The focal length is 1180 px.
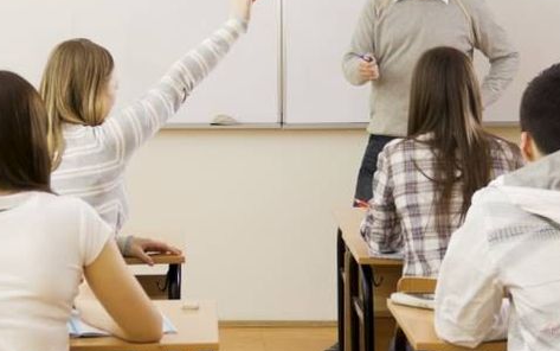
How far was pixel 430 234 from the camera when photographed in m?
3.34

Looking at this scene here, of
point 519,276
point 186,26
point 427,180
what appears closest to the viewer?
point 519,276

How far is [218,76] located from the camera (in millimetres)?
5556

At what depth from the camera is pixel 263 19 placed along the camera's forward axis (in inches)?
219

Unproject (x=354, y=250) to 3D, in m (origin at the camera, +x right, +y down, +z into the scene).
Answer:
(0.23, 0.23, 3.61)

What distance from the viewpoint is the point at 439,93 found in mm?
3335

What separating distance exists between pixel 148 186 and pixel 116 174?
7.56ft

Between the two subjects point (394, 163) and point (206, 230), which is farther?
point (206, 230)

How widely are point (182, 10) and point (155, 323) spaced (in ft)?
10.6

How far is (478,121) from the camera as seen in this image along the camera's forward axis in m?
3.40

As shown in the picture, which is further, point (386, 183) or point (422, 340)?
point (386, 183)

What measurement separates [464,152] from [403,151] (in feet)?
0.57

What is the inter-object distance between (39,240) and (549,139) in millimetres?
1012

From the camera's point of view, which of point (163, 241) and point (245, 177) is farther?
point (245, 177)

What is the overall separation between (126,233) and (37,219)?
3012 mm

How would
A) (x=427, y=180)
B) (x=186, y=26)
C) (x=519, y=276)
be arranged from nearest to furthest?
(x=519, y=276) < (x=427, y=180) < (x=186, y=26)

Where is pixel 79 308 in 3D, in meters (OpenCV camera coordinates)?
(-0.45, 0.30, 2.64)

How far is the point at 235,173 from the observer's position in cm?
568

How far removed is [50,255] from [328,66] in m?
3.47

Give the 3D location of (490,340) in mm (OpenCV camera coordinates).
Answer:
(441, 346, 2494)

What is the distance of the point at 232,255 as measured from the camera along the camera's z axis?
5.76 metres

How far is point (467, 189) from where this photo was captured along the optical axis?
3.32m

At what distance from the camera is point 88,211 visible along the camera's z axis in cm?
230
